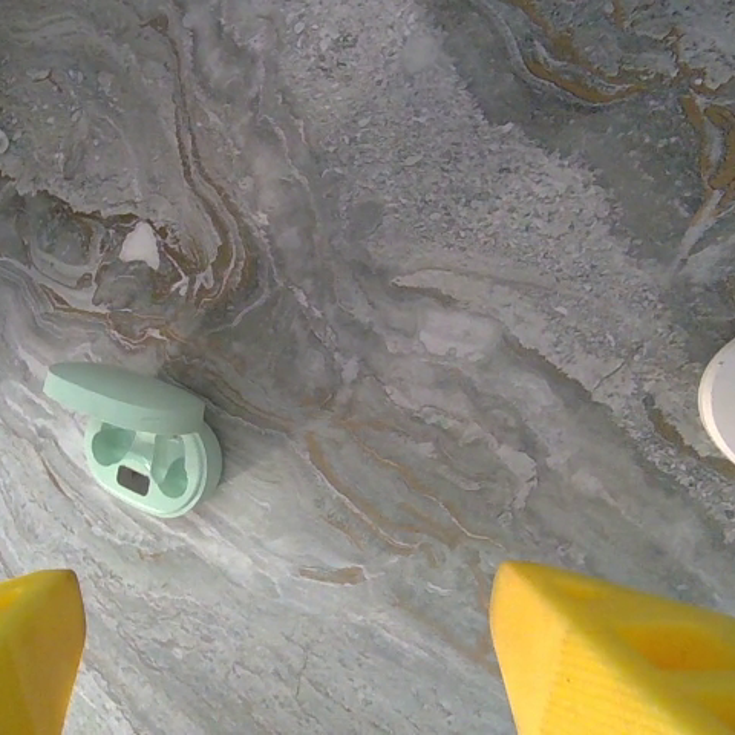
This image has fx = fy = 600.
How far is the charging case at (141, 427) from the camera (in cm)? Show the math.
Actual span ≈ 5.9 cm
Opposite edges: (106, 367), (189, 509)
Apparent span = √((189 - 106)² + (509 - 367)²) = 164 px
Distance = focal length · actual span / apparent span = 600 · 5.9 / 164 = 21.6 cm
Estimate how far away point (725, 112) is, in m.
0.16
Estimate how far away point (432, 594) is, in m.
0.19
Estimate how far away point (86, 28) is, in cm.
26.1
